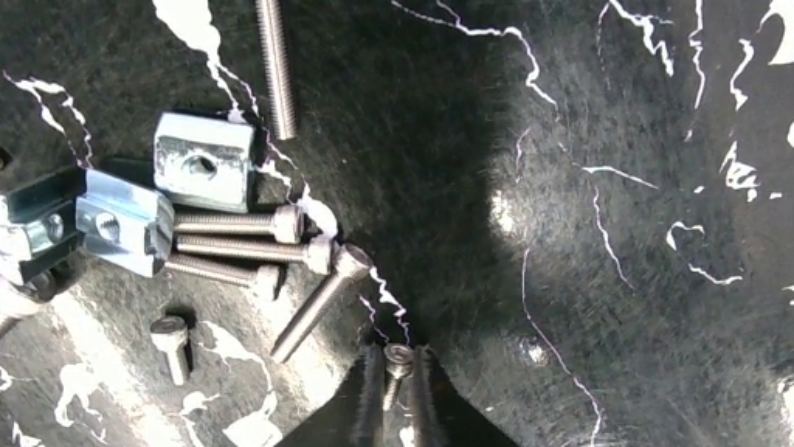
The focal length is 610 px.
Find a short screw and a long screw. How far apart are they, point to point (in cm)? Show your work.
Short screw: at (283, 224), depth ≈ 13.2 cm
Long screw: at (314, 255), depth ≈ 13.4 cm
Difference in the image plane ≈ 0.9 cm
Depth difference = 13.4 - 13.2 = 0.2 cm
Straight-line distance = √(difference in the image plane² + depth difference²) = √(0.9² + 0.2²) = 0.9 cm
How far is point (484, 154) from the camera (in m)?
0.132
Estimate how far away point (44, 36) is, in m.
0.123
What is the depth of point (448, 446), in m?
0.087
